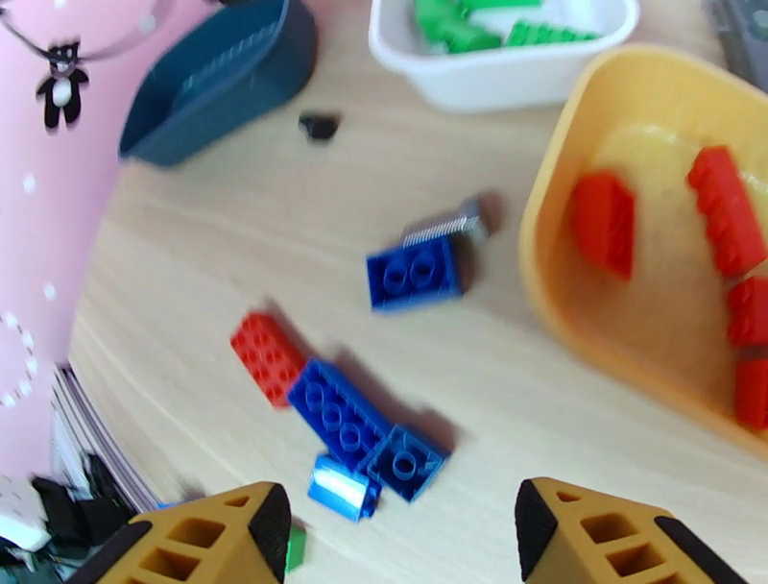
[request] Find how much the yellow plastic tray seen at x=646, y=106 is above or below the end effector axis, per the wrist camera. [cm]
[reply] up 10.4
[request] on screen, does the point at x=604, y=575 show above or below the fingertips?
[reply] below
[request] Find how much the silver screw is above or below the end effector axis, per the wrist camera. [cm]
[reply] up 2.7
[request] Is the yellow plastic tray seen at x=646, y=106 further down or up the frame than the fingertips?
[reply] up
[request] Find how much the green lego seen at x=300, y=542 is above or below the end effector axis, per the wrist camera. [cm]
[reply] down 16.6
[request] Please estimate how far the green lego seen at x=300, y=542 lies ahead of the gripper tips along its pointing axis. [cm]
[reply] 7.4
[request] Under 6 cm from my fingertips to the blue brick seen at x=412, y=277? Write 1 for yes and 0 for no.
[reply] 0
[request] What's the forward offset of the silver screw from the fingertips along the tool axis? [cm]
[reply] 14.8
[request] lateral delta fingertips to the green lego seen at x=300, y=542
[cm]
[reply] left 6.7
